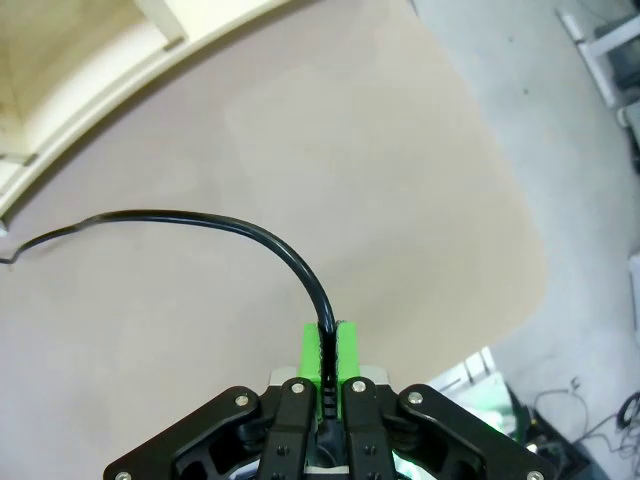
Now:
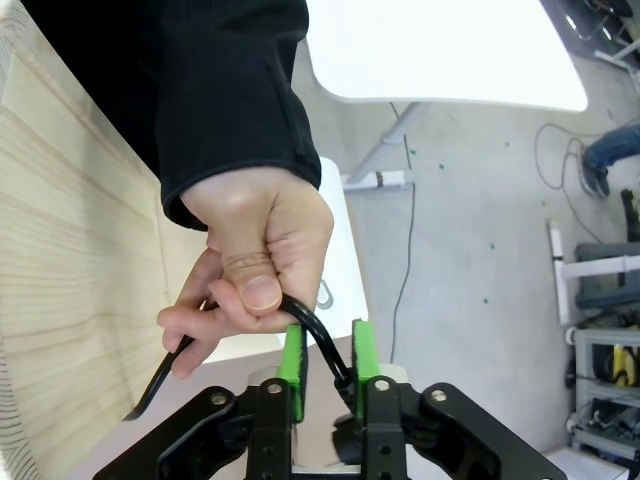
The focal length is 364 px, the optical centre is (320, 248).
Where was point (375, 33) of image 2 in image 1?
out of view
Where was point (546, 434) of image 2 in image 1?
[634, 226]
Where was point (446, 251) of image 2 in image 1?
[468, 52]
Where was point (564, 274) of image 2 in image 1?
[593, 54]
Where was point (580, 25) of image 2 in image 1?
out of view
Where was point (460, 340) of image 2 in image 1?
[516, 135]
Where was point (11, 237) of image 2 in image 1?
out of view
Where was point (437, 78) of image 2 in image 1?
out of view
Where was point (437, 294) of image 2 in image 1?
[475, 94]
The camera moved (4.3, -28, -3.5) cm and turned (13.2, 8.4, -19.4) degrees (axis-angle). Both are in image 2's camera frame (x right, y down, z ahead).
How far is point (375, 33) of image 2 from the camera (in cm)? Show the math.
In image 1: out of view, so can't triangulate
Depth ≈ 50.5 cm
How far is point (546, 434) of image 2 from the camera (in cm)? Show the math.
In image 1: (634, 226)
Lens distortion: too large to triangulate
Depth ≈ 142.6 cm
